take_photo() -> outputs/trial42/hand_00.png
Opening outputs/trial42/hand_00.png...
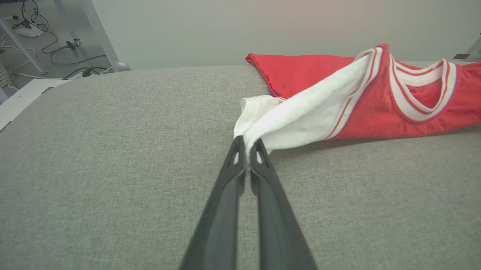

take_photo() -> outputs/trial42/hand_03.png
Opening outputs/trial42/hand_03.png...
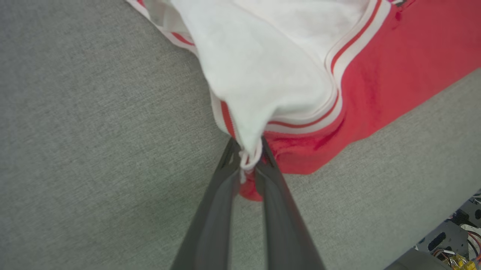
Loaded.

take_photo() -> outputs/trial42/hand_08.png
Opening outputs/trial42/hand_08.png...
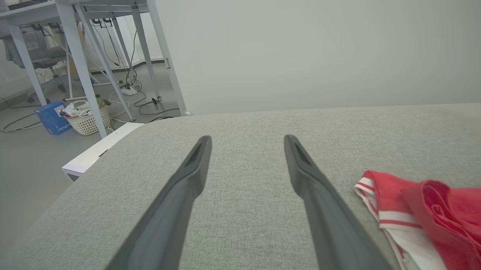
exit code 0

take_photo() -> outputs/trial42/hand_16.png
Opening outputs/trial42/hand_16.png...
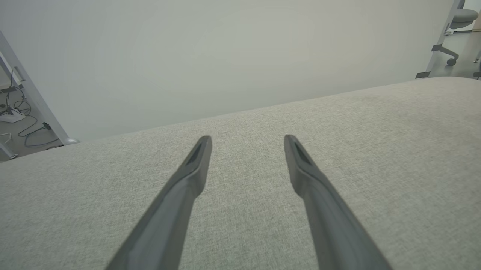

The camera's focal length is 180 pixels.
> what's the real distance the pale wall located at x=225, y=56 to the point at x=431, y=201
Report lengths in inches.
approx. 17.8 in
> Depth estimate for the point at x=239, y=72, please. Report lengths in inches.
approx. 19.6 in
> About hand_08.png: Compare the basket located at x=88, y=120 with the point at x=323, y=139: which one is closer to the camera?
the point at x=323, y=139
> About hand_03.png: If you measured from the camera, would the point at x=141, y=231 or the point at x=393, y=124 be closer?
the point at x=141, y=231
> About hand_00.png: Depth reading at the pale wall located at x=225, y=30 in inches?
approx. 19.5 in
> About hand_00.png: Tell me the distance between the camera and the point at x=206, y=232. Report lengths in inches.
approx. 2.2 in
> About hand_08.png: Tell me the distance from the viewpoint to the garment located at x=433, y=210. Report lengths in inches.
approx. 5.5 in
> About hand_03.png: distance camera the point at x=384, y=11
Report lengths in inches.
approx. 4.6 in
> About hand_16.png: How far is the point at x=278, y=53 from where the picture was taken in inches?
approx. 19.2 in
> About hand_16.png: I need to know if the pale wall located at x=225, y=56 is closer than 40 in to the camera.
yep
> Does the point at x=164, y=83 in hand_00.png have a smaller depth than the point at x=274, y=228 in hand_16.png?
nope
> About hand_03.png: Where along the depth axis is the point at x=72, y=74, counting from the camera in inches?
approx. 4.3 in
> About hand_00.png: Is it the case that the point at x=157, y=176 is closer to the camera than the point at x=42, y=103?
yep
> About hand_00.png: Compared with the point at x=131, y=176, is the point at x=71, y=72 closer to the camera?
nope
